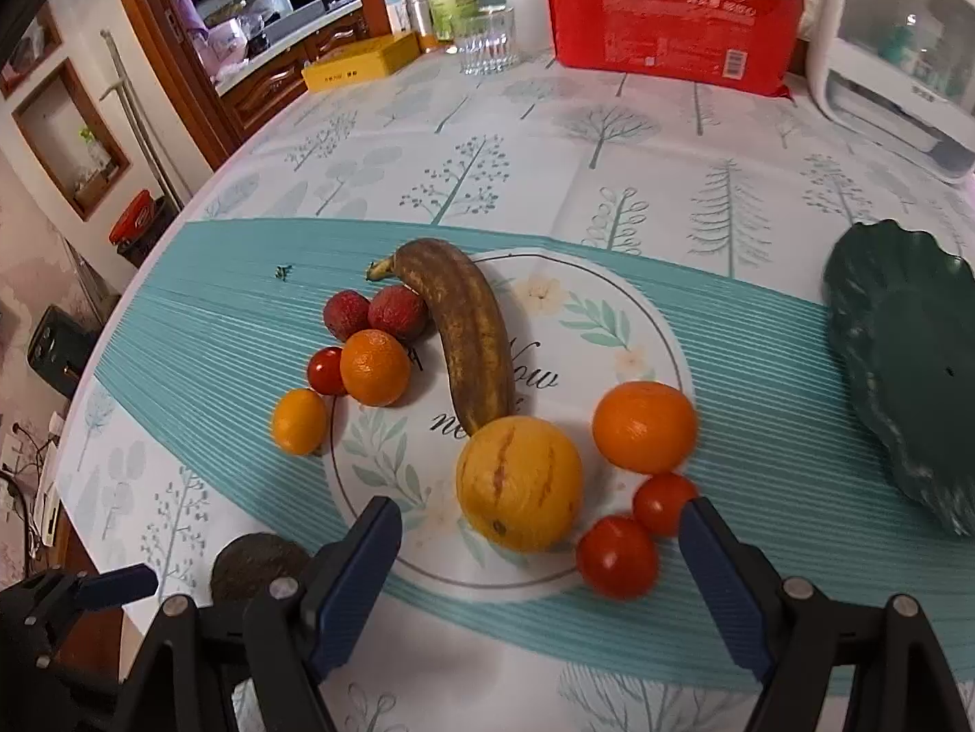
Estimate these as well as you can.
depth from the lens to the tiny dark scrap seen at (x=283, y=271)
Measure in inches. 11.0 inches.
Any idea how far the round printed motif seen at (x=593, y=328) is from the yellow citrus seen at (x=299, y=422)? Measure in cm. 16.7 centimetres.
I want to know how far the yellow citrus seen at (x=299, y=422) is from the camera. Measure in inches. 7.6 inches.
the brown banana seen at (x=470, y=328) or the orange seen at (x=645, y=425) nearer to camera The orange.
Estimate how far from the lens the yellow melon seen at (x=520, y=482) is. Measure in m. 0.143 metres.
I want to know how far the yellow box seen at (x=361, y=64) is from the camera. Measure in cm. 44.3 centimetres.
